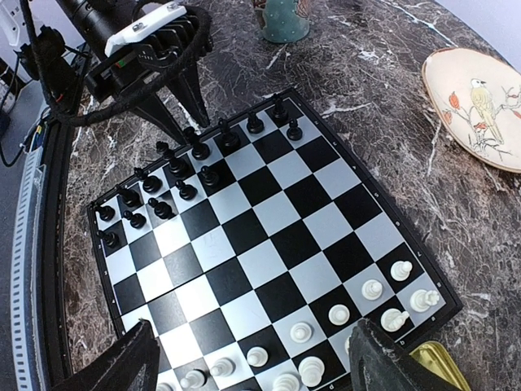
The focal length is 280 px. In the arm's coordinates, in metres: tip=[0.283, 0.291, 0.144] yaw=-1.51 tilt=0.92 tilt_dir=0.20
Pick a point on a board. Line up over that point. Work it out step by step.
Board: pixel (273, 246)
Going straight down, the gripper lands at: (282, 331)
Gap right in the image ≈ -0.006 m
Gap up in the image ≈ 0.069 m
Image right, in the arm's axes = (cos(yaw), sin(yaw)) = (cos(-1.51), sin(-1.51)) = (0.061, -0.998)
Image up, in the arm's axes = (-sin(yaw), cos(yaw)) = (0.998, 0.061)
Move = gap right * image right + gap up * image up = -0.006 * (0.061, -0.998) + 0.069 * (0.998, 0.061) = (0.068, 0.010) m
Goal = tip + move = (0.283, 0.291) + (0.068, 0.010) = (0.351, 0.301) m
Distance to move = sqrt(0.068^2 + 0.010^2) = 0.069 m
Lined up to begin with (within 0.02 m)? 0.069 >= 0.02, so no
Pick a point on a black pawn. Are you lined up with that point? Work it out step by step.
Black pawn: pixel (136, 219)
Going straight down, the gripper lands at: (282, 331)
Gap right in the image ≈ -0.138 m
Gap up in the image ≈ 0.100 m
Image right, in the arm's axes = (cos(yaw), sin(yaw)) = (cos(-1.51), sin(-1.51)) = (0.061, -0.998)
Image up, in the arm's axes = (-sin(yaw), cos(yaw)) = (0.998, 0.061)
Move = gap right * image right + gap up * image up = -0.138 * (0.061, -0.998) + 0.100 * (0.998, 0.061) = (0.091, 0.144) m
Goal = tip + move = (0.283, 0.291) + (0.091, 0.144) = (0.374, 0.435) m
Distance to move = sqrt(0.091^2 + 0.144^2) = 0.170 m
Lined up (within 0.02 m)? 0.170 >= 0.02, so no
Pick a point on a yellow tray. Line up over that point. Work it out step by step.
Yellow tray: pixel (431, 354)
Going straight down, the gripper lands at: (282, 331)
Gap right in the image ≈ 0.124 m
Gap up in the image ≈ -0.036 m
Image right, in the arm's axes = (cos(yaw), sin(yaw)) = (cos(-1.51), sin(-1.51)) = (0.061, -0.998)
Image up, in the arm's axes = (-sin(yaw), cos(yaw)) = (0.998, 0.061)
Move = gap right * image right + gap up * image up = 0.124 * (0.061, -0.998) + (-0.036) * (0.998, 0.061) = (-0.028, -0.126) m
Goal = tip + move = (0.283, 0.291) + (-0.028, -0.126) = (0.255, 0.165) m
Distance to move = sqrt((-0.028)^2 + (-0.126)^2) = 0.129 m
Lined up to begin with (within 0.02 m)? 0.129 >= 0.02, so no
